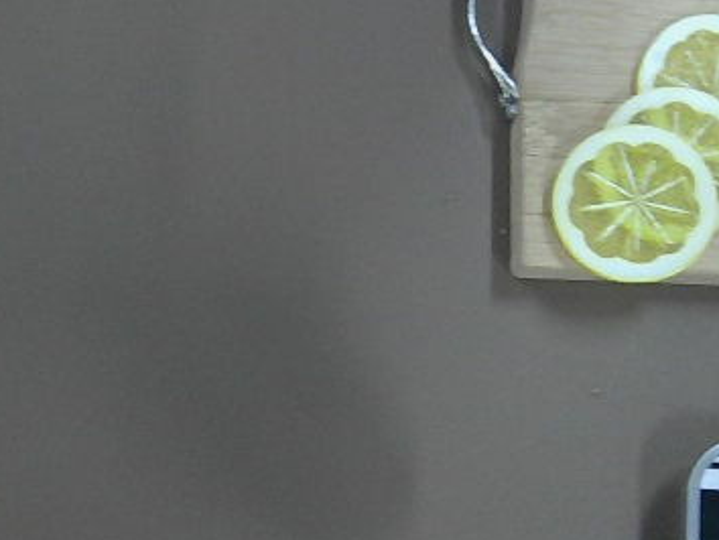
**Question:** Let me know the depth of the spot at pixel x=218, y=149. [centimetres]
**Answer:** 35.7

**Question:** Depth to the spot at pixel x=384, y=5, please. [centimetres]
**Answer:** 37.4

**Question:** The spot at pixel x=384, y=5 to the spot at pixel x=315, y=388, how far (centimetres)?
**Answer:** 15.2

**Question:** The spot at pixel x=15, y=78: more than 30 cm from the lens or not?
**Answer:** Yes.

